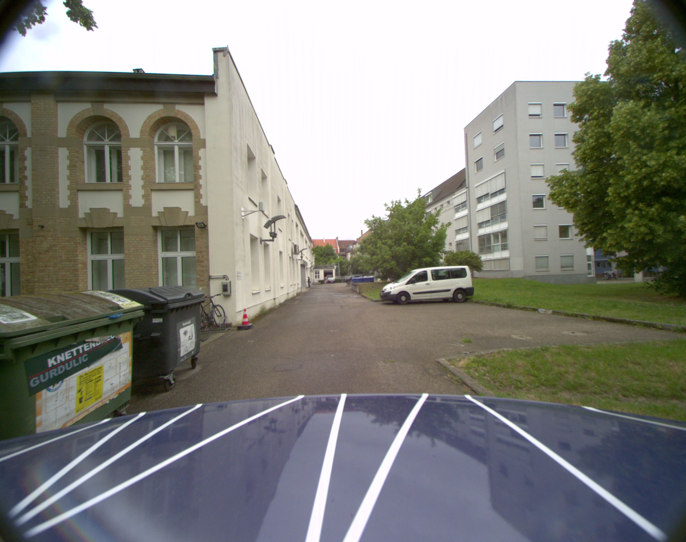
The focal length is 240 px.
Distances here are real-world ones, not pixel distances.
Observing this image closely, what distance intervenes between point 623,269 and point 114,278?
19.8m

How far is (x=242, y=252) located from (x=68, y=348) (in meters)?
6.74

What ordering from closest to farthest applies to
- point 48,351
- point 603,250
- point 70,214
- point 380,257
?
point 48,351, point 70,214, point 603,250, point 380,257

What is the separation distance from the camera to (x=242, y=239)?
8331 mm

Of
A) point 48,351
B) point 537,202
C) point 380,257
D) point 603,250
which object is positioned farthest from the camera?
point 537,202

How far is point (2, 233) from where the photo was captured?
23.3 feet

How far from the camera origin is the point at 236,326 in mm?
7472

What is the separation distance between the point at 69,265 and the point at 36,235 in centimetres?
120

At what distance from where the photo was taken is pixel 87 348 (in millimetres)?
2000

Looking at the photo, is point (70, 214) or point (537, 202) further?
point (537, 202)

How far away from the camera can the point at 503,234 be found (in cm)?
2768

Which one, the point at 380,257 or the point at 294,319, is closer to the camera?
the point at 294,319

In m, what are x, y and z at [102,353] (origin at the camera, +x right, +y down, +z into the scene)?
(-2.22, 0.73, 2.21)

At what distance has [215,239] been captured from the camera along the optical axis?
7.43 metres

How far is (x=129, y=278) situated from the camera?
7.36m

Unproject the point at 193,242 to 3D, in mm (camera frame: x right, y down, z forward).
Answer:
(-5142, -1077, 8231)

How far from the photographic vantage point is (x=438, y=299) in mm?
12451

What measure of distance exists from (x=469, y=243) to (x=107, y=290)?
33.7m

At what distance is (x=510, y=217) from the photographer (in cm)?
2504

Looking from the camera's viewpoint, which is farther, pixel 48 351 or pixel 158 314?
pixel 158 314

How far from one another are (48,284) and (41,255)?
880mm

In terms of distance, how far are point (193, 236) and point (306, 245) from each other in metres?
27.4

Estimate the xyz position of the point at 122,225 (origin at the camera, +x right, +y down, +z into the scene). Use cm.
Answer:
(-678, -148, 737)
